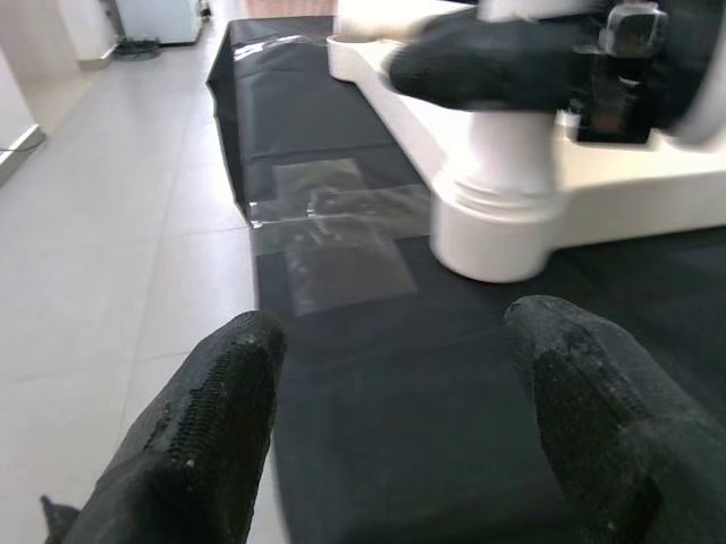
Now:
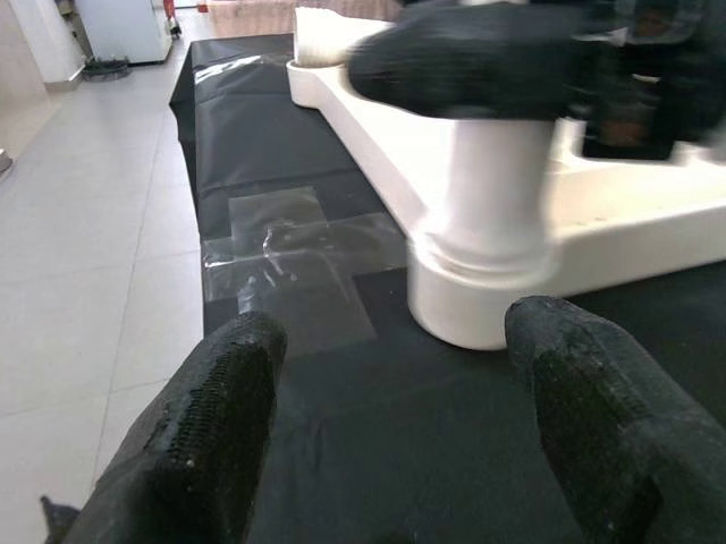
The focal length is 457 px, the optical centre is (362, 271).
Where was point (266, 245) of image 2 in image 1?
[310, 208]
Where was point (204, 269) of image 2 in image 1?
[252, 227]
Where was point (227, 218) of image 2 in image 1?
[273, 183]
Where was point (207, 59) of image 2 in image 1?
[246, 37]
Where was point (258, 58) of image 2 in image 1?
[296, 37]
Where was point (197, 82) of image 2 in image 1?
[238, 59]
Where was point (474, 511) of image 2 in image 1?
[509, 442]
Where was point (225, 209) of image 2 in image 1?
[270, 175]
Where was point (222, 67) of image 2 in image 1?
[262, 45]
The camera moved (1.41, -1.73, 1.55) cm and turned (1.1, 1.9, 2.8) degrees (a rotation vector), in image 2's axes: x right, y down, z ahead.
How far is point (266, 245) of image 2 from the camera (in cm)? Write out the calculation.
In image 1: (310, 208)
Lens distortion: small
Corrected for the turn = (310, 208) rotated by (-1.1, -1.9, -2.8) degrees = (292, 220)
Parallax in x = 292 - 266 = 26 px
Pixels from centre = 292 - 362 = -70 px
Depth = (focal length * move right - pixels from centre * move ahead) / parallax = (457 * 1.41 - (-70) * 1.55) / 26 = (644.37 - (-108.5)) / 26 = 752.87 / 26 = 29.0 cm
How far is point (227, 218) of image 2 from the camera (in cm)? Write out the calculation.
In image 1: (273, 183)
Lens distortion: small
Corrected for the turn = (273, 183) rotated by (-1.1, -1.9, -2.8) degrees = (253, 196)
Parallax in x = 253 - 227 = 26 px
Pixels from centre = 253 - 362 = -109 px
Depth = (focal length * move right - pixels from centre * move ahead) / parallax = (457 * 1.41 - (-109) * 1.55) / 26 = (644.37 - (-168.95)) / 26 = 813.32 / 26 = 31.3 cm
